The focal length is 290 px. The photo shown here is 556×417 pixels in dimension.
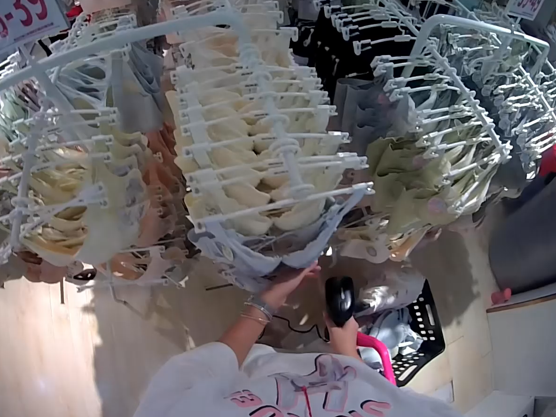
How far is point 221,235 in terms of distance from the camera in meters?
0.419

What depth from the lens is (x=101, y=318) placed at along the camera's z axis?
1.302 metres

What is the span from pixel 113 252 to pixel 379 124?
62.0 cm

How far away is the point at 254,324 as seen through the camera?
509 millimetres

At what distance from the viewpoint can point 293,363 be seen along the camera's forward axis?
0.477 metres

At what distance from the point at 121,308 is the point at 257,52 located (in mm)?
1455

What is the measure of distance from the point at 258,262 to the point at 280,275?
0.109 m

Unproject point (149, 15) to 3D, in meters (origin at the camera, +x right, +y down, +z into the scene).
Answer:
(-0.691, -1.107, 1.260)

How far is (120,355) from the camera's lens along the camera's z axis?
1.236m

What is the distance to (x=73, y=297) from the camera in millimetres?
1300

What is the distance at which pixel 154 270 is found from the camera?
74.2 centimetres

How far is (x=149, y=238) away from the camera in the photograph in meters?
0.777

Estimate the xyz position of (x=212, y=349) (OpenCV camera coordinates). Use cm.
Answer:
(-10.7, 25.4, 46.2)

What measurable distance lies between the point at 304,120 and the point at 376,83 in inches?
7.70

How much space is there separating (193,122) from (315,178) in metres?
0.232

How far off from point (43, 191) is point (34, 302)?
54.25 inches

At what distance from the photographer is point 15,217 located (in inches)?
11.14

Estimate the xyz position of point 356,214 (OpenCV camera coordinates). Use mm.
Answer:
(315, 27, 1125)
